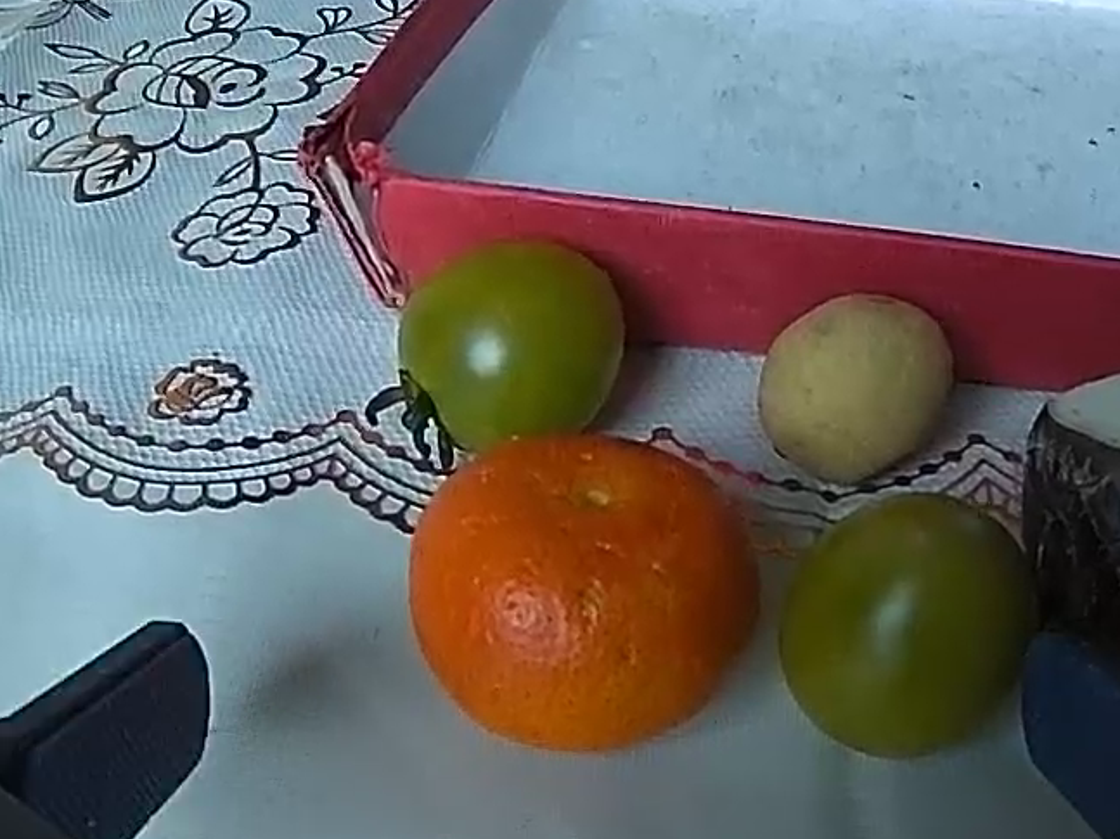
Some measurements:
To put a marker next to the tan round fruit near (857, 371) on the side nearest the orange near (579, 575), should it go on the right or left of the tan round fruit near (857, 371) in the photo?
left
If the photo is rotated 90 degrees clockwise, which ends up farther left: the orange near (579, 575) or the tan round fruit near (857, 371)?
the orange
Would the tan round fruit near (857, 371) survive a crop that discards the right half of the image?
no
